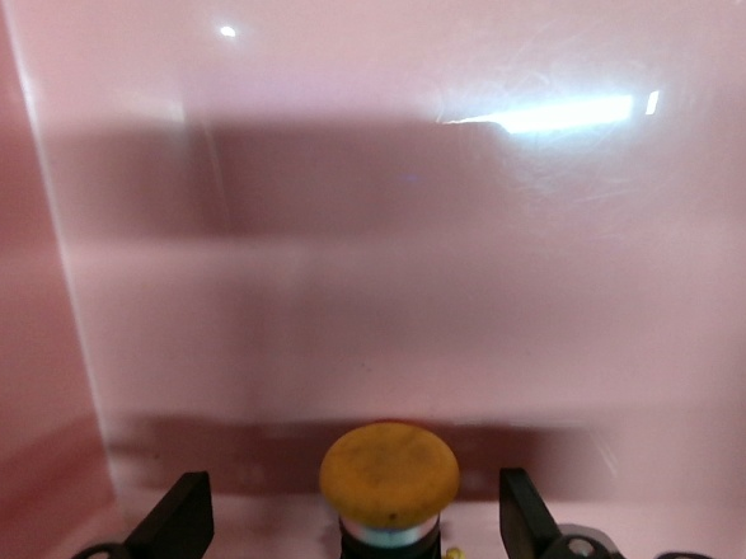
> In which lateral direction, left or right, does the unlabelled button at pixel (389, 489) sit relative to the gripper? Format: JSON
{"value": "right"}
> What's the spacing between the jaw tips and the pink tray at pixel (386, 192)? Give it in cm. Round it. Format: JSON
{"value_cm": 10}
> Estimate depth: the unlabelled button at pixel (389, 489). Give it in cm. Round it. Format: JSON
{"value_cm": 13}
